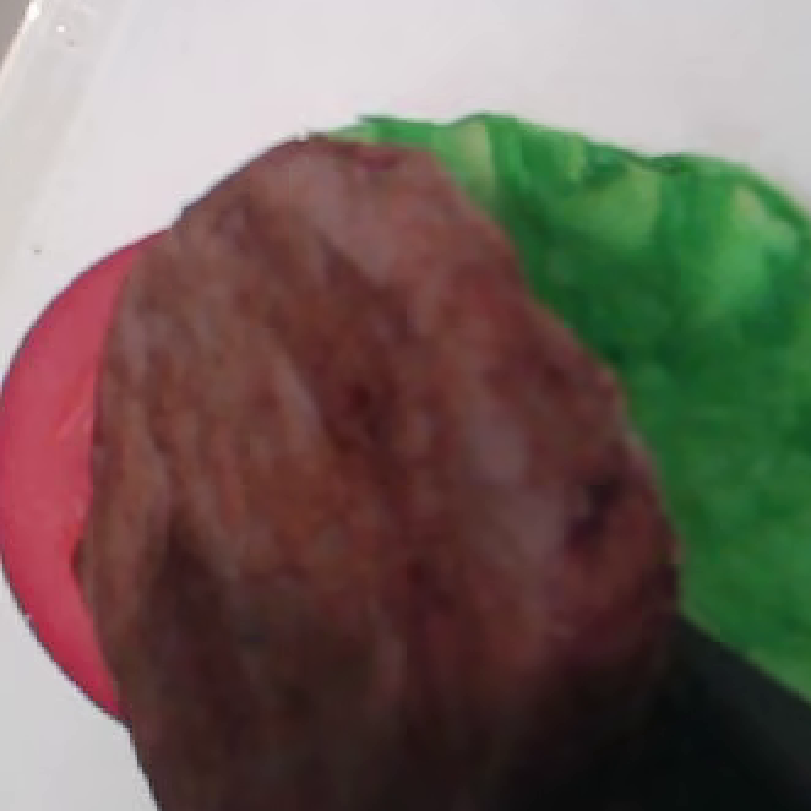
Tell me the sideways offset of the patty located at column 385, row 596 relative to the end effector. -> Approximately 0.4in right.
